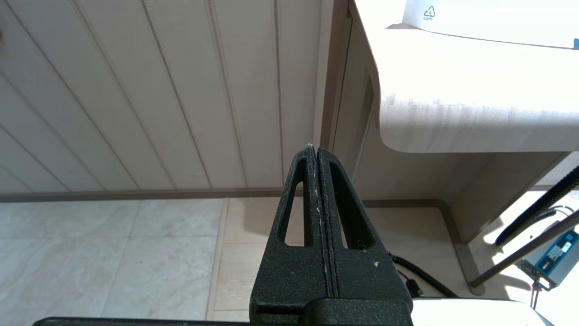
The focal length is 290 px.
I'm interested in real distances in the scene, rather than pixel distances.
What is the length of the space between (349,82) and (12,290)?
1246 mm

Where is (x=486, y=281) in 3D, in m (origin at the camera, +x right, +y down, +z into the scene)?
(0.625, 0.371, 0.944)

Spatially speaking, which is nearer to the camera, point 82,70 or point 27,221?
point 82,70

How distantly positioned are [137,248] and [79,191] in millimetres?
354

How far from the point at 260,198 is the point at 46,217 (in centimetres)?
81.7

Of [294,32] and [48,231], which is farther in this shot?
[48,231]

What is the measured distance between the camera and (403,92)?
1.005ft

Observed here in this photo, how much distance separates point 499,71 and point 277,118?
56.1 centimetres

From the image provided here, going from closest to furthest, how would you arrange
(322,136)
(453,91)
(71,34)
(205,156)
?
(453,91) → (71,34) → (322,136) → (205,156)

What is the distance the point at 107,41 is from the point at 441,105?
0.664 metres

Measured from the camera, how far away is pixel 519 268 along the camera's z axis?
0.933 meters

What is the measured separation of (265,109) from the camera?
787 mm

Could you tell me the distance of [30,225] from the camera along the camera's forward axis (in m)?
1.082

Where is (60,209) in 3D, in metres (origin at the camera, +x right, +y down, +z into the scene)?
(-0.892, 0.166, 1.111)

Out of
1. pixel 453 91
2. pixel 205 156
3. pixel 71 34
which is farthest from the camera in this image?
pixel 205 156

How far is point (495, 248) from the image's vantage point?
1.000 metres

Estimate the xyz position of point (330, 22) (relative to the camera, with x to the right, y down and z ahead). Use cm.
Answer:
(7.2, -27.3, 55.7)

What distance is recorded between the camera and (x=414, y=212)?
109.8 cm

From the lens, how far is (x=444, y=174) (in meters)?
0.980

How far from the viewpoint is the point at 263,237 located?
3.405 feet

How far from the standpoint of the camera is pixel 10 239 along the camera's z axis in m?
1.057

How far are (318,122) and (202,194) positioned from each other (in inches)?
22.21

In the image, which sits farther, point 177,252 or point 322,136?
point 177,252
